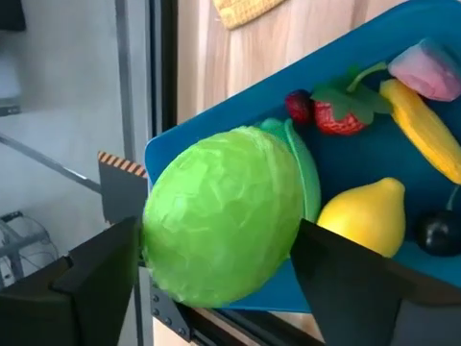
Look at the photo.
<question>As seen in this image, should the gripper go up or down to move away from the round green cabbage?</question>
<answer>down</answer>
<question>Is the strawberry seen at x=337, y=110 left of the claw?</question>
<answer>nope</answer>
<question>Against the round green cabbage, is the dark round fruit seen at x=443, y=232 positioned right or left in this shot?</question>
<answer>right</answer>
